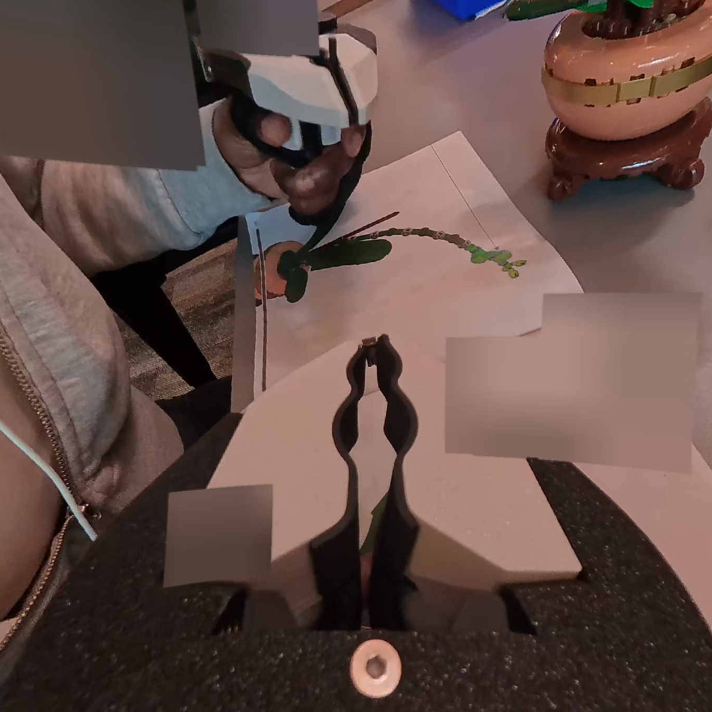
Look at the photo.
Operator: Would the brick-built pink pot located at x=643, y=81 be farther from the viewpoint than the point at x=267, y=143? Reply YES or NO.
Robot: NO.
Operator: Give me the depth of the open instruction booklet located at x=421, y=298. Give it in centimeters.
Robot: 23.9 cm.
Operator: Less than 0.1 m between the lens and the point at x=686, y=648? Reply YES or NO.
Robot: YES.
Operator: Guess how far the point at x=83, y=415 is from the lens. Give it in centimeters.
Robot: 25.0 cm.
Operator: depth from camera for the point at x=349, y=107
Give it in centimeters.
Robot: 17.9 cm.
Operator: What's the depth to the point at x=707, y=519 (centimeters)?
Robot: 13.2 cm.
